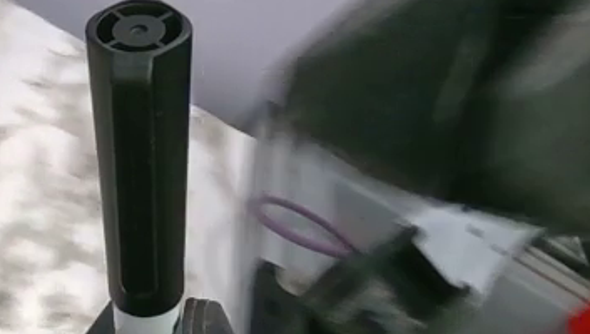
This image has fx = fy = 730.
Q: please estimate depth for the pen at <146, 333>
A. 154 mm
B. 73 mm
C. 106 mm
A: C. 106 mm
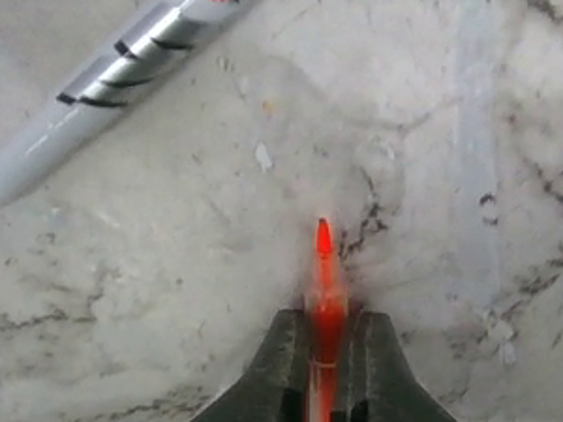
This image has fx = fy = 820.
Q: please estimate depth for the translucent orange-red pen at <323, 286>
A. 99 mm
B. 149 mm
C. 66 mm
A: B. 149 mm
